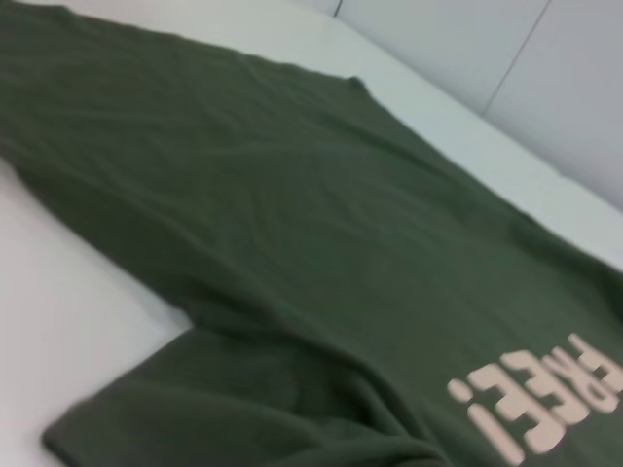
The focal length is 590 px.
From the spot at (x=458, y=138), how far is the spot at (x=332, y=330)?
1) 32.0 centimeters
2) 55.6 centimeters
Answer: 2
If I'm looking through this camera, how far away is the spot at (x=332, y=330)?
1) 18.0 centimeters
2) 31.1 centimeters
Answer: 2
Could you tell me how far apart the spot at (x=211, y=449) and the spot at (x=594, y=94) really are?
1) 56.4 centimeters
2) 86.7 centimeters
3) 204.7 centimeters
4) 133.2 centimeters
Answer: 2
